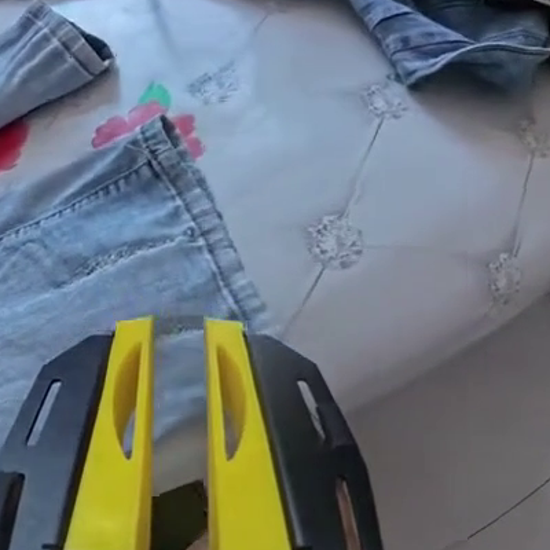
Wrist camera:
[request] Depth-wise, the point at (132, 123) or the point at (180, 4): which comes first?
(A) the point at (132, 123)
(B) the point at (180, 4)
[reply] A
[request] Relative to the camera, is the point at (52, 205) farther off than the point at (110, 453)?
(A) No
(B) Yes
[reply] B
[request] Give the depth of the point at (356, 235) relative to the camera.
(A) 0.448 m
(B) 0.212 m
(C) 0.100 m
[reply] B
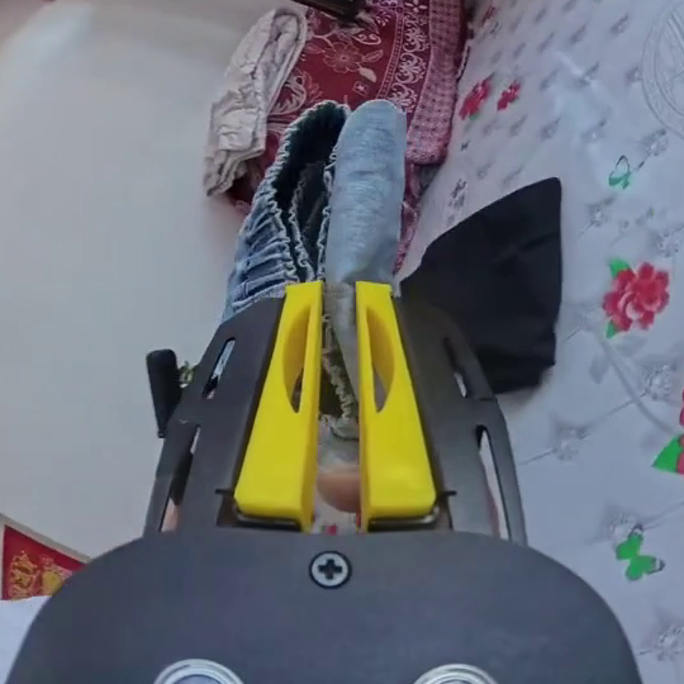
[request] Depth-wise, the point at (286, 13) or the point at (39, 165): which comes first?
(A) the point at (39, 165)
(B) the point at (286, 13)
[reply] B
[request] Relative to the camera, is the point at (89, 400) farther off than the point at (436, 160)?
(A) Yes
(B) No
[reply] A
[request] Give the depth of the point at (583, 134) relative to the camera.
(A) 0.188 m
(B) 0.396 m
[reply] B
